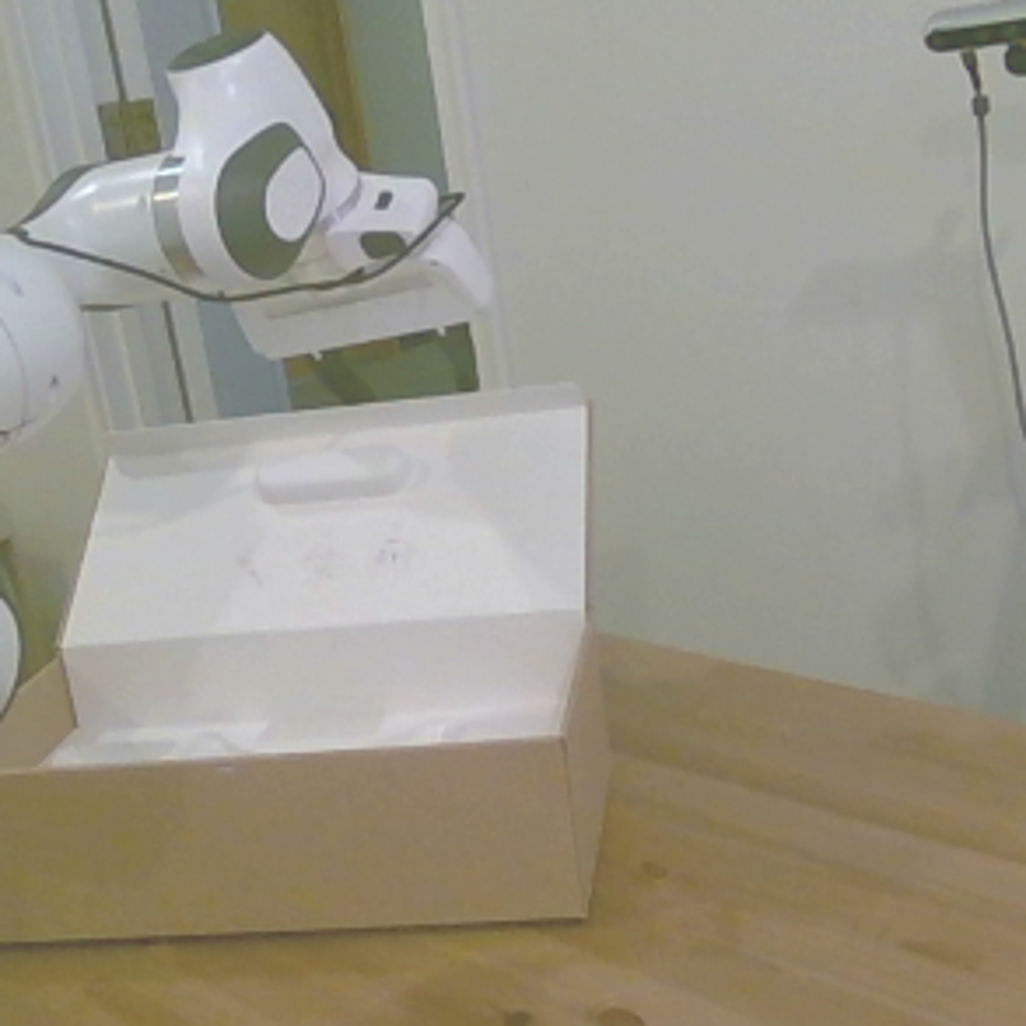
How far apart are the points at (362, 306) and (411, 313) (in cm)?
3.7
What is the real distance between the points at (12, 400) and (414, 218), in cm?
36.1
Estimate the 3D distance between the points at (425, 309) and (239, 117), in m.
0.210
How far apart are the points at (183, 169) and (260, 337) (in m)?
0.227
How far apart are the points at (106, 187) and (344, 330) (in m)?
0.222
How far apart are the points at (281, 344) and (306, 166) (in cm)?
21.1
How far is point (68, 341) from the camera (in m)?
0.692
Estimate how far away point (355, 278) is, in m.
0.996
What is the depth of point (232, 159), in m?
0.850
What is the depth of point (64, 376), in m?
0.693
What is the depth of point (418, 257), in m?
0.974
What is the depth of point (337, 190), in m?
0.951
